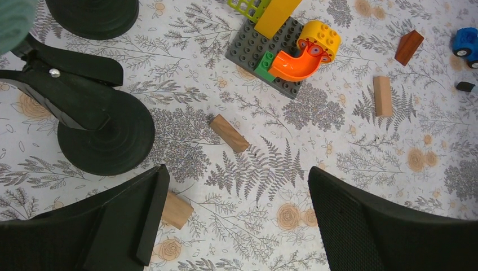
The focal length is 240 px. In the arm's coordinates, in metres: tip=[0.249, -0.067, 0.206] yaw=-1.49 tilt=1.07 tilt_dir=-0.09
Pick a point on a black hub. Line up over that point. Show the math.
Black hub: pixel (105, 152)
Going straight down, the gripper lands at: (195, 174)
Error right in the picture ≈ -0.111 m
Error up in the picture ≈ 0.024 m
Picture right, in the arm's axes = (cos(yaw), sin(yaw)) = (cos(-1.49), sin(-1.49)) = (0.081, -0.997)
Picture up, in the arm's axes = (-sin(yaw), cos(yaw)) = (0.997, 0.081)
Move = error right · picture right + error up · picture up = -0.111 · (0.081, -0.997) + 0.024 · (0.997, 0.081) = (0.015, 0.113) m
Goal = tip + move = (0.249, -0.067) + (0.015, 0.113) = (0.264, 0.046) m
Distance to move = √(0.015² + 0.113²) = 0.114 m
Lined up before the move (within 0.02 m)? 0.114 ≥ 0.02, so no
